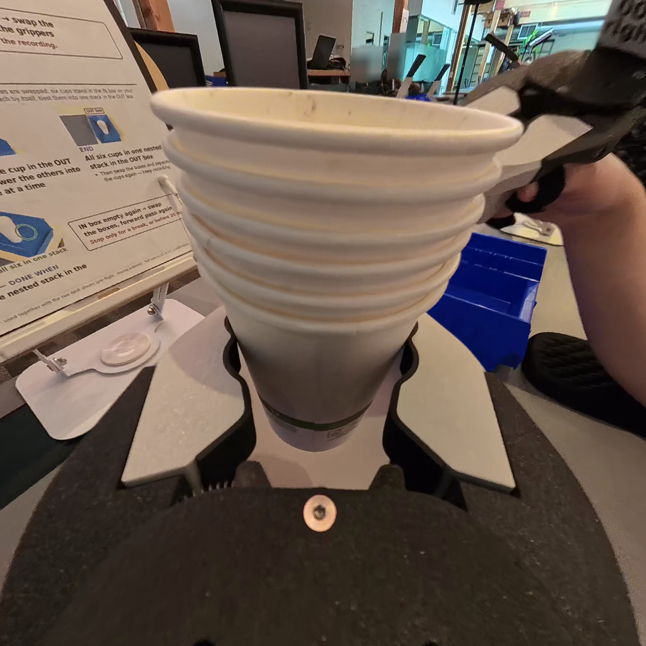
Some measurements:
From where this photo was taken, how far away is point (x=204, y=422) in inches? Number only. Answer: 2.7
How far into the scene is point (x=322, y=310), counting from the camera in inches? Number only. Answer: 2.5
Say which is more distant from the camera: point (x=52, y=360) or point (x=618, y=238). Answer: point (x=52, y=360)
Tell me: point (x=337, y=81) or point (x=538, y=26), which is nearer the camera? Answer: point (x=337, y=81)
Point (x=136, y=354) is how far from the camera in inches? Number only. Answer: 14.9
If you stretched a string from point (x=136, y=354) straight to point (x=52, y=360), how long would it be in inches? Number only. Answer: 3.5
